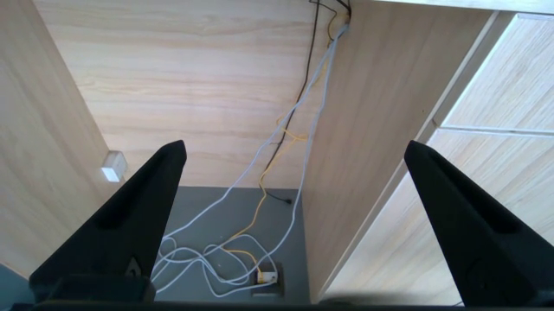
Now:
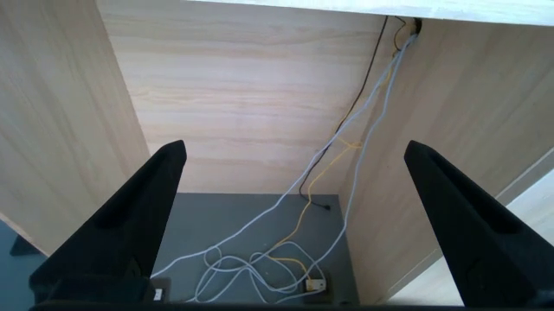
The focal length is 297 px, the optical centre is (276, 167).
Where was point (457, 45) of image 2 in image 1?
[371, 33]
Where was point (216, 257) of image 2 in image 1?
[171, 248]
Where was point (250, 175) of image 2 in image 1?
[210, 168]
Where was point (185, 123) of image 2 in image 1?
[137, 115]
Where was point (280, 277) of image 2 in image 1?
[231, 269]
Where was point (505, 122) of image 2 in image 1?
[396, 108]
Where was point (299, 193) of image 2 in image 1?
[259, 186]
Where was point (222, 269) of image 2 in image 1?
[175, 261]
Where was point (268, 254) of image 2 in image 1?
[223, 246]
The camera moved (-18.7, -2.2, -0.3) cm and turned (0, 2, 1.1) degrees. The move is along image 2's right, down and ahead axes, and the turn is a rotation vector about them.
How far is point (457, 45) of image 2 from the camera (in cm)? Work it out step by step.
Match in image 1: (371, 33)
Lens distortion: small
Corrected for the turn = (371, 33) rotated by (0, -2, -1.1) degrees = (357, 33)
Parallax in x = 357 - 457 = -100 px
Pixels from centre = 357 - 276 = 81 px
Depth = (focal length * move right - pixels from centre * move ahead) / parallax = (297 * (-18.7) - 81 * (-0.3)) / (-100) = (-5553.9 - (-24.3)) / (-100) = -5529.6 / (-100) = 55.3 cm
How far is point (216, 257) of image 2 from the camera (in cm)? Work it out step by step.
Match in image 1: (171, 248)
Lens distortion: small
Corrected for the turn = (171, 248) rotated by (0, -2, -1.1) degrees = (161, 251)
Parallax in x = 161 - 216 = -55 px
Pixels from centre = 161 - 276 = -115 px
Depth = (focal length * move right - pixels from centre * move ahead) / parallax = (297 * (-18.7) - (-115) * (-0.3)) / (-55) = (-5553.9 - 34.5) / (-55) = -5588.4 / (-55) = 101.6 cm
